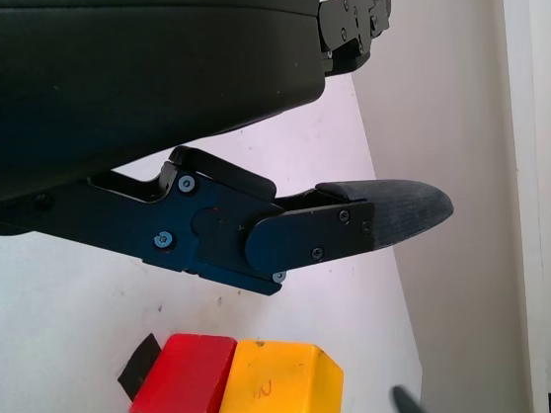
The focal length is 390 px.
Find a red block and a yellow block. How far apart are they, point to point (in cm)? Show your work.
Red block: at (181, 390), depth ≈ 18.9 cm
Yellow block: at (282, 382), depth ≈ 17.5 cm
Offset across the image ≈ 5.1 cm
Depth offset = 18.9 - 17.5 = 1.4 cm
Distance = √(offset across the image² + depth offset²) = √(5.1² + 1.4²) = 5.3 cm
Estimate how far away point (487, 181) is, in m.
0.576
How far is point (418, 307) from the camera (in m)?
0.732
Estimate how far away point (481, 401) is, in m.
0.785
